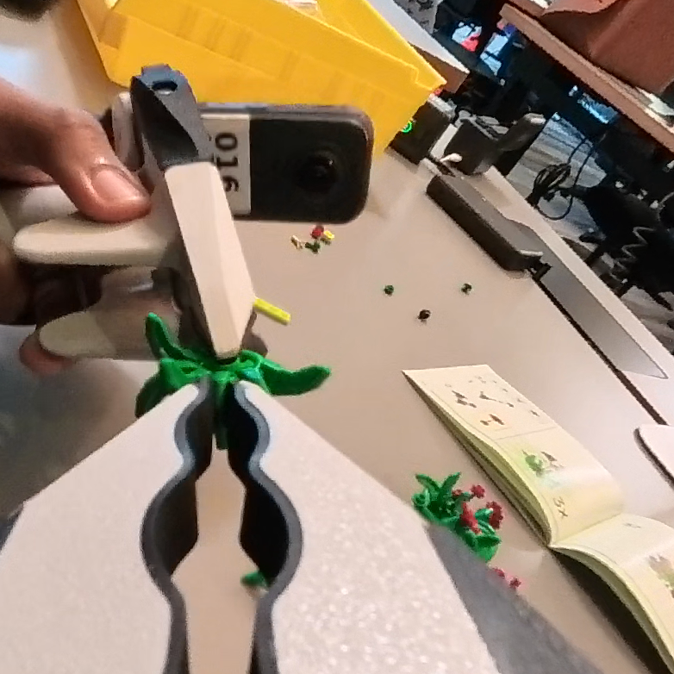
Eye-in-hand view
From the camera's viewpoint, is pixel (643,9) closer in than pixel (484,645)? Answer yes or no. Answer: no
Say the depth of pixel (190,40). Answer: approximately 55 cm
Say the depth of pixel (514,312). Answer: approximately 66 cm
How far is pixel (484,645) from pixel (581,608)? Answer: approximately 33 cm
